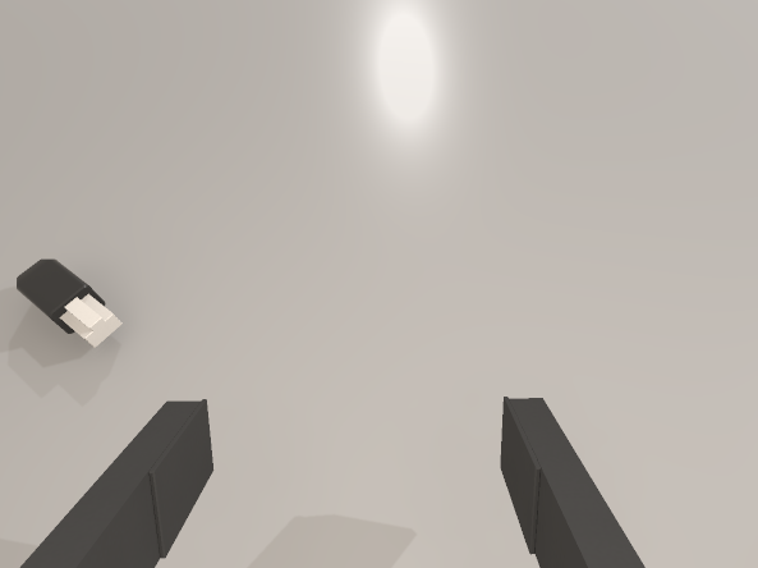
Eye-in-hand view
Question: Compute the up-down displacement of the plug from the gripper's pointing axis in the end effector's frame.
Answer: up by 0.6 inches

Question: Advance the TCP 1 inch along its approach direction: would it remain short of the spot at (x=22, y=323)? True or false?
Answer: true

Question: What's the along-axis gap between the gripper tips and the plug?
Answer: 2.3 inches

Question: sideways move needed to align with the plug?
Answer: left by 4.0 inches

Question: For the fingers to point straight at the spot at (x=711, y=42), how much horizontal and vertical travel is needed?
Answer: right by 6.5 inches; up by 4.6 inches

